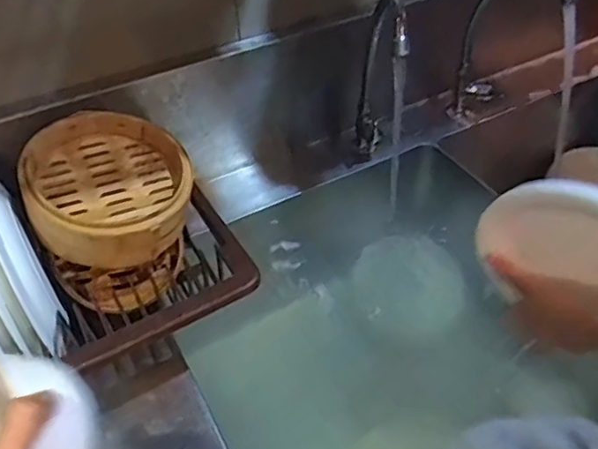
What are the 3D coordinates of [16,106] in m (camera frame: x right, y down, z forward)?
(-0.341, -0.143, 0.711)

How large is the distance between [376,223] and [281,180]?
0.185 meters

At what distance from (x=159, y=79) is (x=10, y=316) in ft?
1.260

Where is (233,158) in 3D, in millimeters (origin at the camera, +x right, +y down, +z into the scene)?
(-101, -102, 897)

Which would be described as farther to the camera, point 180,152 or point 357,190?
point 357,190

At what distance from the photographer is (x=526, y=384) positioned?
0.656 metres

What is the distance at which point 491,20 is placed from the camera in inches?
47.10

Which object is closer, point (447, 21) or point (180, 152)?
point (180, 152)

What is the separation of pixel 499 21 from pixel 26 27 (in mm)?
905

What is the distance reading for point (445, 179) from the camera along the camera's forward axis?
0.971 metres

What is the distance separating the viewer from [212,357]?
836mm

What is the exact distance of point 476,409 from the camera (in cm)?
68.8

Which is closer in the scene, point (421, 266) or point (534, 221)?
point (534, 221)

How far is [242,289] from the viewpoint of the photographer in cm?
60.8

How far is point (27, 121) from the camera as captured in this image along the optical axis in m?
0.729

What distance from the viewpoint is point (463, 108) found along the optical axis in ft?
3.390

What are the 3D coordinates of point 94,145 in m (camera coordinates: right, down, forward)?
(-0.240, -0.093, 0.691)

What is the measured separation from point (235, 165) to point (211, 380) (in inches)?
12.60

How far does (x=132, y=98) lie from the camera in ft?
2.599

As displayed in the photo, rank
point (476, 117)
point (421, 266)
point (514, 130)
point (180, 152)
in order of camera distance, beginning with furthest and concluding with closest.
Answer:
1. point (514, 130)
2. point (476, 117)
3. point (421, 266)
4. point (180, 152)

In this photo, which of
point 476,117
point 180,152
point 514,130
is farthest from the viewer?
point 514,130

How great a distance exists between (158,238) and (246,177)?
294mm

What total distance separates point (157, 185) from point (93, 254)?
11.7cm
